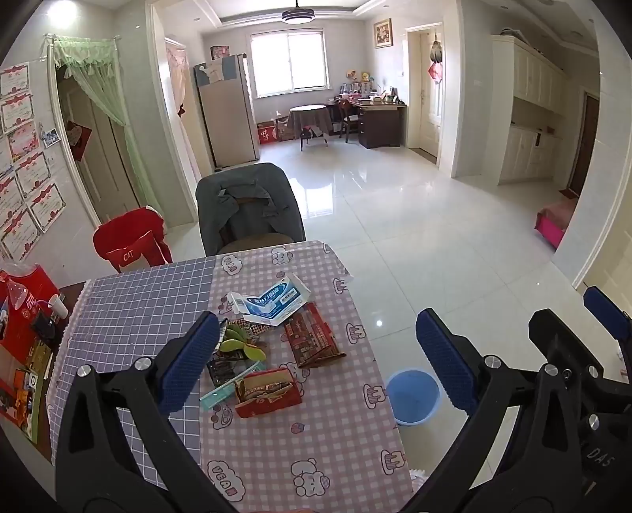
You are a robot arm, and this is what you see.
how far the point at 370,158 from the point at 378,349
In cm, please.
280
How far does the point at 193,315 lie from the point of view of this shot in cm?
57
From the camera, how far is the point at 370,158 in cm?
327
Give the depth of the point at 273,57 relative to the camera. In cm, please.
354
